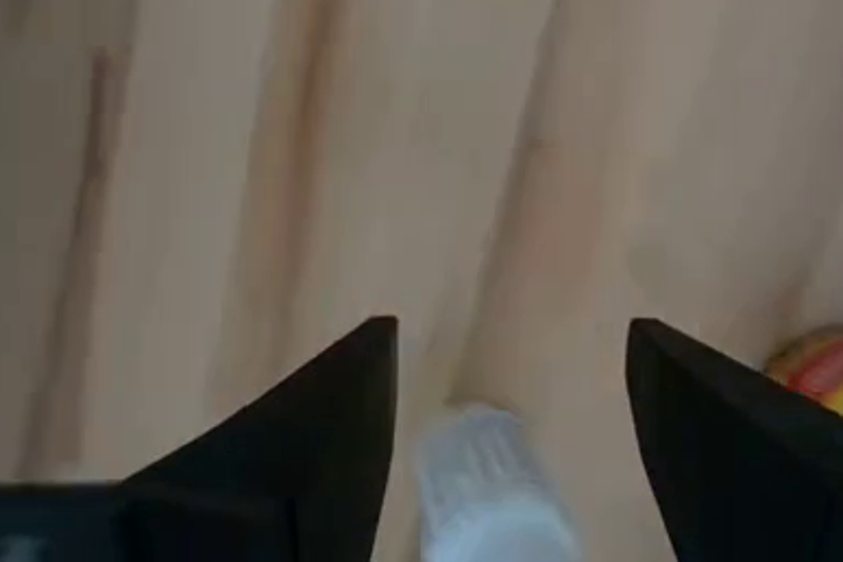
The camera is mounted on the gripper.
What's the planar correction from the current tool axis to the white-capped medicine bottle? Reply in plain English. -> For a straight-on approach to the white-capped medicine bottle, shift the end effector 0.2 cm left and 10.5 cm down.
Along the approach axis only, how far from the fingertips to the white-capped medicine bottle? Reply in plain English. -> Counting only the direction the gripper points, the white-capped medicine bottle is ahead of the jaw tips by 7.5 cm.
